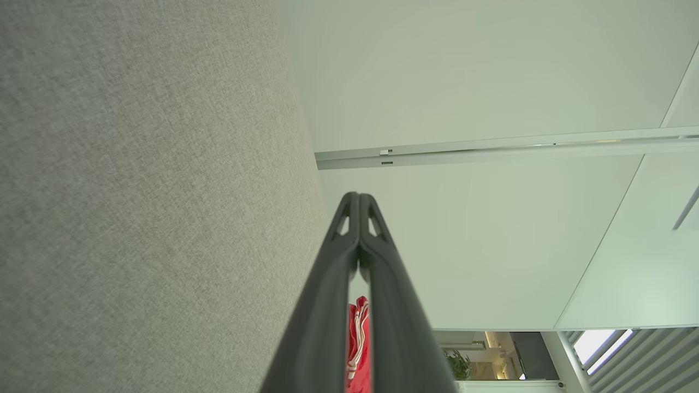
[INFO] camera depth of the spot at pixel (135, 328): 121 mm
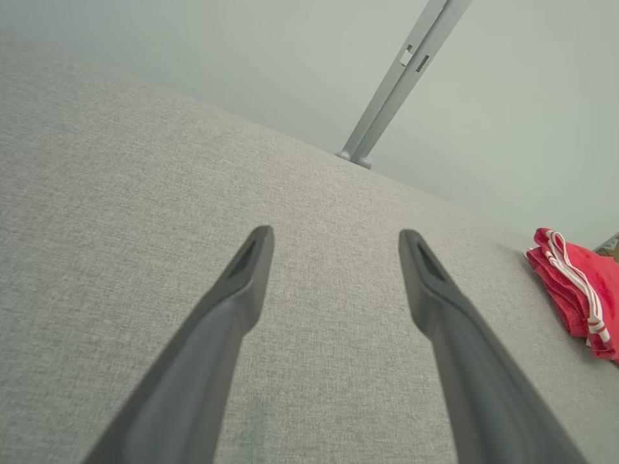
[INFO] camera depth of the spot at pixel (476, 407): 60 mm
